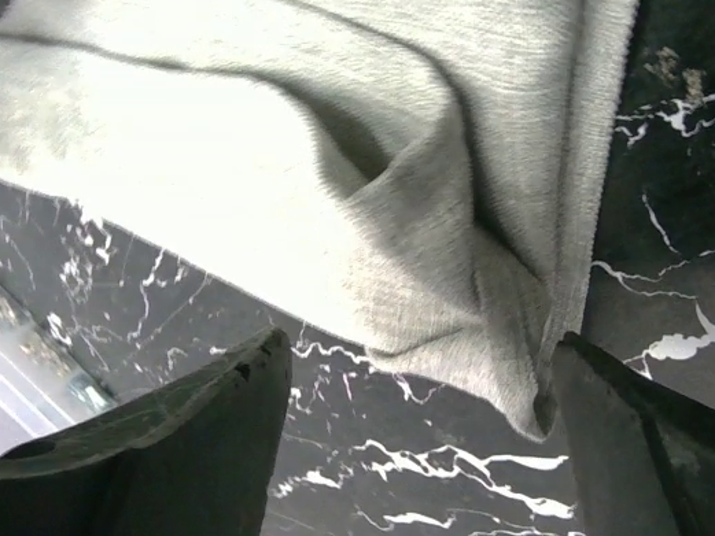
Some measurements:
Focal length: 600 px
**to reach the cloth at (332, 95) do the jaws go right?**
no

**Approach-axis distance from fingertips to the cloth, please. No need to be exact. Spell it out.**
four centimetres

